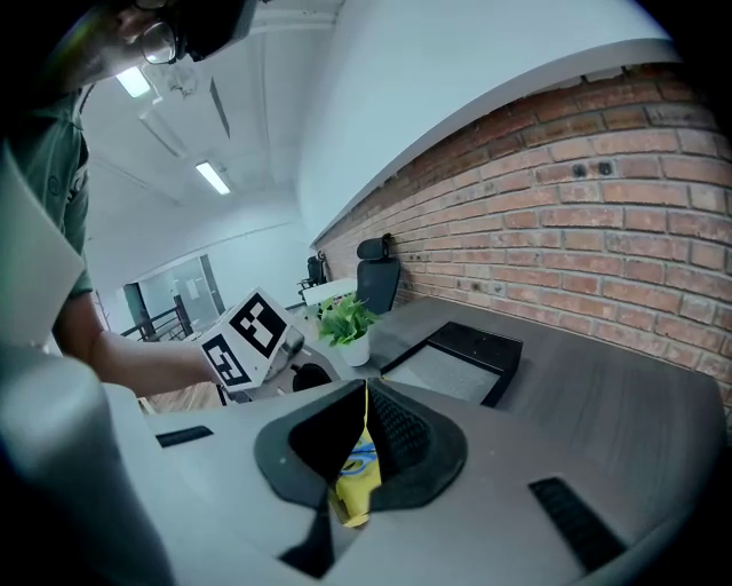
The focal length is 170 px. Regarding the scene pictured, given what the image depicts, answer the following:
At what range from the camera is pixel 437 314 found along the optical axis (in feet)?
2.173

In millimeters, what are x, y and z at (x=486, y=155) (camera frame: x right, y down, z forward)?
(363, -435, 390)

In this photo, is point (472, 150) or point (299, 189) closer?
point (472, 150)

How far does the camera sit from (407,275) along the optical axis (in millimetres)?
982

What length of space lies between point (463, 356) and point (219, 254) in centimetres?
438.9

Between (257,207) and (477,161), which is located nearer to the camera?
(477,161)

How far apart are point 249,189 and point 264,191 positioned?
33.2 cm

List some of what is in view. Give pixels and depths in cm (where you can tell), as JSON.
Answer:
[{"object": "office chair", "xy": [376, 269], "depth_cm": 105.8}, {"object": "thin yellow strip", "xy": [352, 491]}, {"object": "potted green plant", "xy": [342, 321], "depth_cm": 47.5}, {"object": "grey liner", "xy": [458, 359], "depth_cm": 32.3}]

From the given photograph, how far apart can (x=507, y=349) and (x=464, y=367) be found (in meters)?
0.095

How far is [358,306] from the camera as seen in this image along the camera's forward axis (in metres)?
0.484

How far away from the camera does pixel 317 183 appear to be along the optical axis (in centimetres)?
164.8

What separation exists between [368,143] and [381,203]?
0.363 m

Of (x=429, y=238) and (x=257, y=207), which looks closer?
(x=429, y=238)

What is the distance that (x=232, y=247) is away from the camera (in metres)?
3.035

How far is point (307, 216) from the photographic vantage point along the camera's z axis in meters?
2.728

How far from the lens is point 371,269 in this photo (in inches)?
44.11

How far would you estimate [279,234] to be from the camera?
336.8 centimetres

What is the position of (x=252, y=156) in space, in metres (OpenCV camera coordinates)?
(-1.866, -2.204, 1.998)
